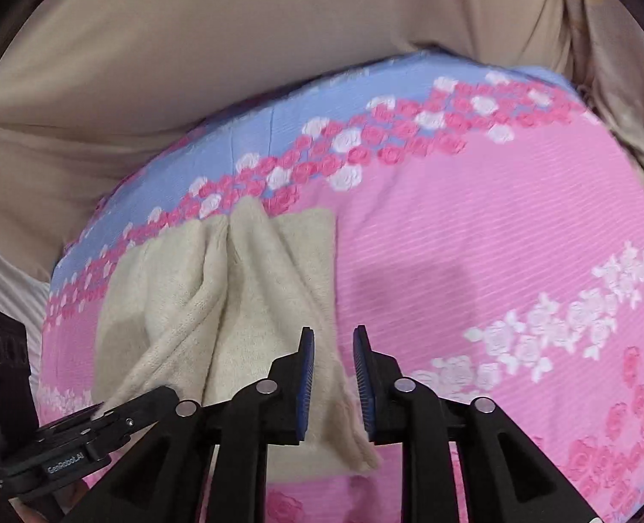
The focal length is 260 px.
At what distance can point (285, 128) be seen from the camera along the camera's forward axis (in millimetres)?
369

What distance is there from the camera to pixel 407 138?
0.928 feet

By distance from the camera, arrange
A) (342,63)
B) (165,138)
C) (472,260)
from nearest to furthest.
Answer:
(472,260), (342,63), (165,138)

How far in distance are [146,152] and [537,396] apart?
0.801 meters

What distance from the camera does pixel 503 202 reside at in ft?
0.687

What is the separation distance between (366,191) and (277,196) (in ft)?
0.364

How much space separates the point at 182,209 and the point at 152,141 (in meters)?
0.291

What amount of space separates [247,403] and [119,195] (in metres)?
0.788

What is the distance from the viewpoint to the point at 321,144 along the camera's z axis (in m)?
0.328

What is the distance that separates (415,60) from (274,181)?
1.068ft

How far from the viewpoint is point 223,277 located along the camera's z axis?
8.27 inches

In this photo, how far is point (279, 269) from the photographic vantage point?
0.681ft

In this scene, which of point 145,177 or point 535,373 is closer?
point 535,373

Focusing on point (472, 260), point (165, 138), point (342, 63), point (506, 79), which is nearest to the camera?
point (472, 260)

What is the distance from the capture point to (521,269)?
0.585ft

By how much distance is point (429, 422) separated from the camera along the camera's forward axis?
58mm

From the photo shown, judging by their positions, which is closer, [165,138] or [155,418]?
[155,418]

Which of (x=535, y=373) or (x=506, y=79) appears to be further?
(x=506, y=79)

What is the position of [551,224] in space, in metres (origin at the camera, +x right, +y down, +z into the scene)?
(0.211, -0.037, 0.171)

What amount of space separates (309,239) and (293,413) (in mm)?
187

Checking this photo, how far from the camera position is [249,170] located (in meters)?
0.358

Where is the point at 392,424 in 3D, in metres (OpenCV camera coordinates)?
(0.020, 0.048, 0.064)

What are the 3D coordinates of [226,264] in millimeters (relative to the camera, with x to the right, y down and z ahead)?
(-83, 2, 220)
